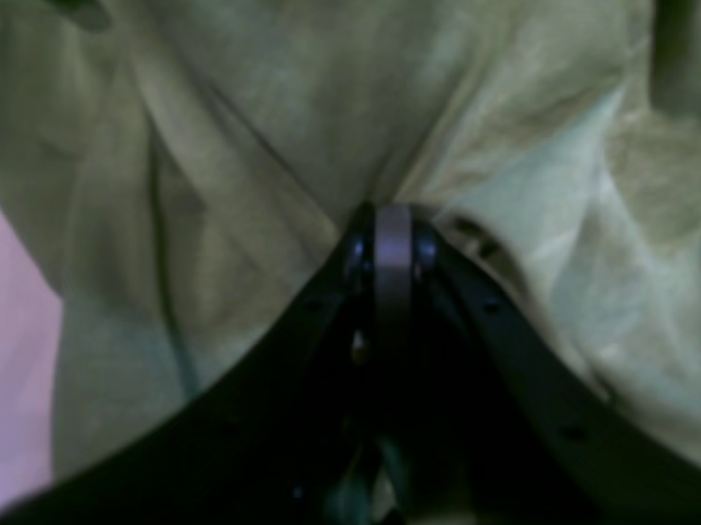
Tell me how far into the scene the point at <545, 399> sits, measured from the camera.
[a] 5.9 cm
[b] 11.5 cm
a
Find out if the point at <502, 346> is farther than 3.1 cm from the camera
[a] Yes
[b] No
a
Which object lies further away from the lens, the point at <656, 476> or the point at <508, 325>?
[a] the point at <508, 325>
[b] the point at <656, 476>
a
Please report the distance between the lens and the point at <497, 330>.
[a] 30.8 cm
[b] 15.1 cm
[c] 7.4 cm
c
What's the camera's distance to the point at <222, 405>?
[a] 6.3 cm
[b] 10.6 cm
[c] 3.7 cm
a
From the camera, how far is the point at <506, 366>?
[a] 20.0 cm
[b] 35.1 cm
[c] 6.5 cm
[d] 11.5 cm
c
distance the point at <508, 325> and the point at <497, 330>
0.3 cm.
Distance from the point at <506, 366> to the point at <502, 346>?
0.5 cm.
